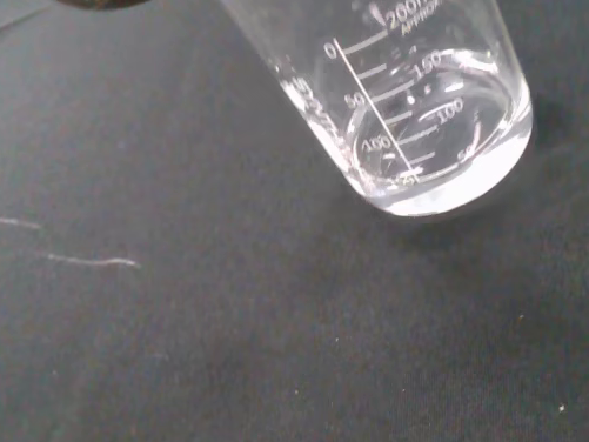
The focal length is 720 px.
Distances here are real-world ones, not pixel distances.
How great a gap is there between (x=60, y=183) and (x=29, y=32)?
0.203m

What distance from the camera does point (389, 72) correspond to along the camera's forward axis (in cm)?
19.2

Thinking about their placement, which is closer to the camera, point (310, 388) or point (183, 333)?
point (310, 388)

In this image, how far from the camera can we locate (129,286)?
0.283 metres

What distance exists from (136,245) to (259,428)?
0.371ft

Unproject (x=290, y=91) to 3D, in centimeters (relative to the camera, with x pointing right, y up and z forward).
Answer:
(-0.1, 3.8, 20.8)

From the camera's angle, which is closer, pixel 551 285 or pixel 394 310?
pixel 551 285

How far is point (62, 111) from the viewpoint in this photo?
0.409 meters

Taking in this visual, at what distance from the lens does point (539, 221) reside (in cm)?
20.6

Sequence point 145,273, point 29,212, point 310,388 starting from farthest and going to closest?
point 29,212 → point 145,273 → point 310,388

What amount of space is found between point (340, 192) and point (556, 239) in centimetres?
8.1

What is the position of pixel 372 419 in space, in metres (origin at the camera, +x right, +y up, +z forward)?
(0.021, -0.054, 0.195)

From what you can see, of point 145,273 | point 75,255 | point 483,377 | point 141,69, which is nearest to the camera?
point 483,377

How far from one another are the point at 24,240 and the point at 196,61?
4.76 inches

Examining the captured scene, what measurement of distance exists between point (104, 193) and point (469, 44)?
7.75 inches

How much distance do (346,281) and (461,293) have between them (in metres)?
0.040

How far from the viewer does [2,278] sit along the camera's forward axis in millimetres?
334

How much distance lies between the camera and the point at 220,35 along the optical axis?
370 millimetres

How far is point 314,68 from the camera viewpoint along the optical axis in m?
0.193

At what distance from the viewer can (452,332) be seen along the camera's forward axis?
0.199m

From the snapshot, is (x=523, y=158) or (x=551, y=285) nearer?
(x=551, y=285)

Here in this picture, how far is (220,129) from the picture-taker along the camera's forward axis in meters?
0.318

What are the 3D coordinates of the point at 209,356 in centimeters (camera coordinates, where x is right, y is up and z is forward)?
(-2.8, -4.5, 23.9)
